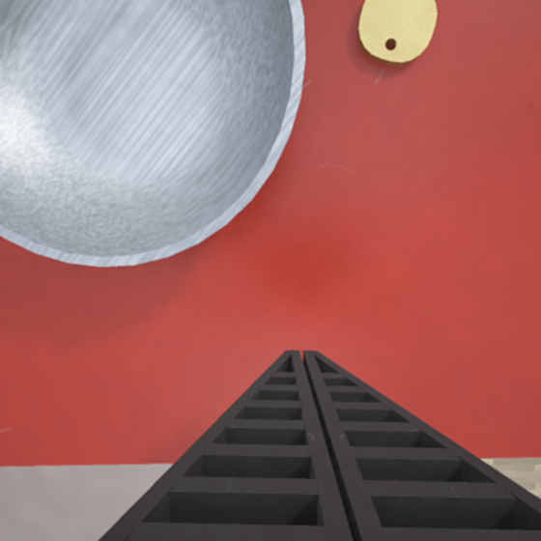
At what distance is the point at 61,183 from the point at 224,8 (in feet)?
0.269

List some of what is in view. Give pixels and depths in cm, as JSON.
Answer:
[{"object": "bowl", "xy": [140, 120], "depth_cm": 13.3}]

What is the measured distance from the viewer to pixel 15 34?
125 mm

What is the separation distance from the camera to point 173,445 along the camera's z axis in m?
0.158

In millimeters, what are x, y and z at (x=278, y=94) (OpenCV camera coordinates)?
(2, -53, 111)

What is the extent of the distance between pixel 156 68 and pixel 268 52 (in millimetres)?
43

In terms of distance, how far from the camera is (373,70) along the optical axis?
131 mm

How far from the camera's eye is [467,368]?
0.148m

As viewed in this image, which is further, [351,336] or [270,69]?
[351,336]

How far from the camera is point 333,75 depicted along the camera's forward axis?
132 millimetres

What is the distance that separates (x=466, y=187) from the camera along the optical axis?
136 mm

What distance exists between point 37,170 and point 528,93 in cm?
17.7

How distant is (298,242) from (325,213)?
15mm

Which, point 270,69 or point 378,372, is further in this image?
point 378,372

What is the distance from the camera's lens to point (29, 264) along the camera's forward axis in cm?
14.8

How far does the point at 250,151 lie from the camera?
0.393 ft

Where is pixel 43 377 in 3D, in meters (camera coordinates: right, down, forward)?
(-0.096, 0.045, 0.156)
